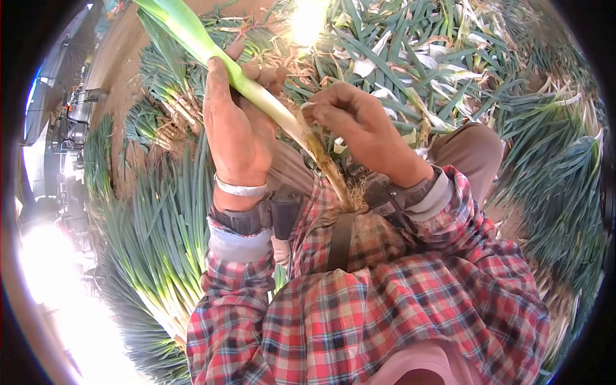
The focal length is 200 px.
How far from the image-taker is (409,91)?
1.802 feet

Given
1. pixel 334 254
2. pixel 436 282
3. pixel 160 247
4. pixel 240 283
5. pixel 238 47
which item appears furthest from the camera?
pixel 160 247

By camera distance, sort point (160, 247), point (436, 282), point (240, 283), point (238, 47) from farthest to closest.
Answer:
point (160, 247)
point (240, 283)
point (436, 282)
point (238, 47)

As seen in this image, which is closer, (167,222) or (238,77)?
(238,77)

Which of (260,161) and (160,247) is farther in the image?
(160,247)

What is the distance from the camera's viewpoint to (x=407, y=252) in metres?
0.259

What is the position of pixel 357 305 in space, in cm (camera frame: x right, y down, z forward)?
(4.0, 11.1, 16.5)

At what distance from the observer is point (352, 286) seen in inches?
7.15

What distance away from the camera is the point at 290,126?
8.54 inches

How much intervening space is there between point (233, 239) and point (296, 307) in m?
0.112

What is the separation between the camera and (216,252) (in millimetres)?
212

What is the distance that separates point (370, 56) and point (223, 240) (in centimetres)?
71.0

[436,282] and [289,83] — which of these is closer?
[436,282]

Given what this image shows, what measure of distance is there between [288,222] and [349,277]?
89mm

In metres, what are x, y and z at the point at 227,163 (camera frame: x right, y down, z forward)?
(-0.079, -0.024, 0.162)

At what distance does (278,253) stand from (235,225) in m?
0.272

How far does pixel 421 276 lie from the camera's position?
0.186 metres

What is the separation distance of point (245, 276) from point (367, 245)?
0.184 m

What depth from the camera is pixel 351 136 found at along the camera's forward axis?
0.614ft

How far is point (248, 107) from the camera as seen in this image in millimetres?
196

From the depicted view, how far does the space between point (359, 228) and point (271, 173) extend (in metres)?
0.196

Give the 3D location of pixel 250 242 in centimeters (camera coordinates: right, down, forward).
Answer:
(-7.3, 5.8, 20.8)

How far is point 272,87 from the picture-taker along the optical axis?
8.03 inches
